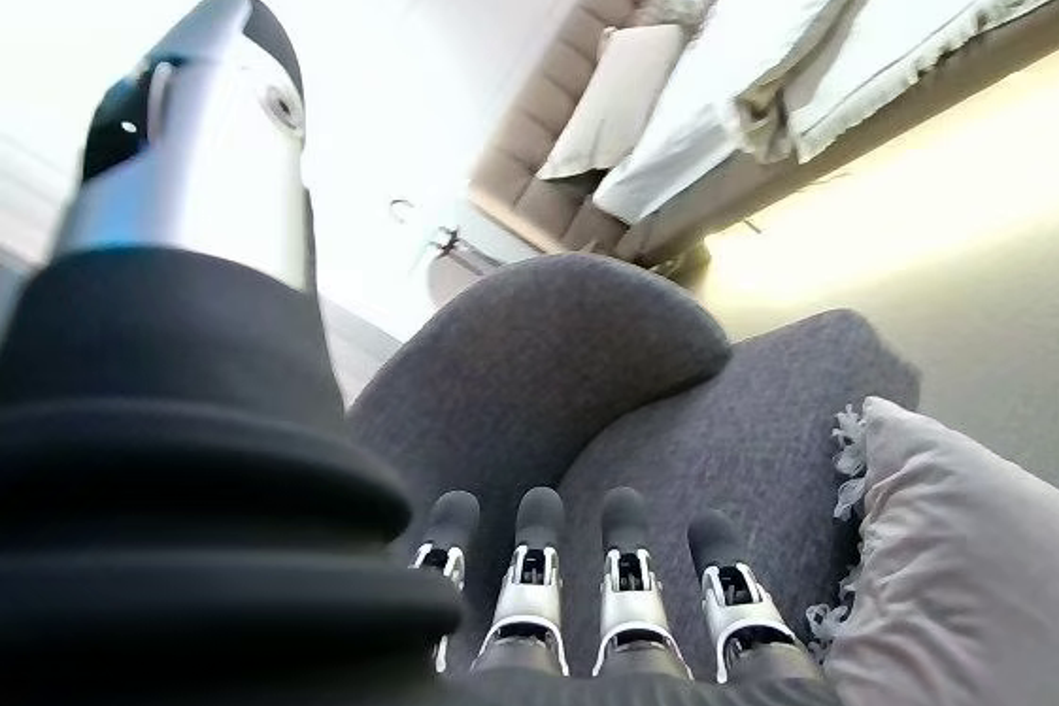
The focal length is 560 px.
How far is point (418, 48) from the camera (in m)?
1.971
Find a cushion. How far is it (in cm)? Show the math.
Position in the image: (601, 133)
Endpoints: (579, 174), (652, 26)
Size in the image = √((652 − 579)² + (174 − 26)²) = 165 px
Real size ≈ 61.5 cm
Distance = focal length × real size / size in the image = 560 × 61.5 / 165 = 208.7 cm
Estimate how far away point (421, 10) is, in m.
1.971
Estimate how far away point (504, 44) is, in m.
2.088
